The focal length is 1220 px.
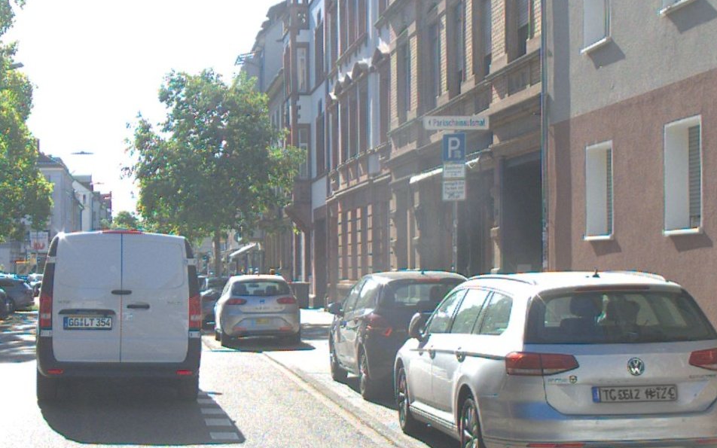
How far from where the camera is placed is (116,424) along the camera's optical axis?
11664 millimetres

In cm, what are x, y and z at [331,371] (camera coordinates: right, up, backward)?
(-41, -210, -1820)

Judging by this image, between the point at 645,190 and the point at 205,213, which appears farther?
the point at 205,213

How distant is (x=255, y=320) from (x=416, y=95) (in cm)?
881

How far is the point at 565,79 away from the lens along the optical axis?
20.6 m

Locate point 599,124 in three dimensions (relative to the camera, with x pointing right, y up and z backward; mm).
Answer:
(3661, 1444, -19132)

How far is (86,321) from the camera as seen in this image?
1280 centimetres

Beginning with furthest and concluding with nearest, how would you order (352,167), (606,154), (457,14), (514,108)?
(352,167) > (457,14) > (514,108) > (606,154)

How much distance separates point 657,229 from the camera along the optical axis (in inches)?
672

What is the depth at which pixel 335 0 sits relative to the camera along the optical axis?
1765 inches

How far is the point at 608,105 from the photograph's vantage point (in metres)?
18.8

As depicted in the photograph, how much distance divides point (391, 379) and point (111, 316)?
12.2ft

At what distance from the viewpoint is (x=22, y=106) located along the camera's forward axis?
44026 millimetres

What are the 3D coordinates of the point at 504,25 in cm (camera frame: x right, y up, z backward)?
(280, 364, -2409)

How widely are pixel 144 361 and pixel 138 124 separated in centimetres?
2951

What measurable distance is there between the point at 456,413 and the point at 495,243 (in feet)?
49.0

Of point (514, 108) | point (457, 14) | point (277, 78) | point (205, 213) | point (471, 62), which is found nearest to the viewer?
point (514, 108)

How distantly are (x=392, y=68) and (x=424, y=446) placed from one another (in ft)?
81.3

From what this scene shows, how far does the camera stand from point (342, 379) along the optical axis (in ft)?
55.6

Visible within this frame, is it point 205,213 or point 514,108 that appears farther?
point 205,213

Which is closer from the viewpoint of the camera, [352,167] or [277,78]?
[352,167]

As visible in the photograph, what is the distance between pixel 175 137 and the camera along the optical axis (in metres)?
41.8

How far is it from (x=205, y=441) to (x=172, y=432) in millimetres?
674
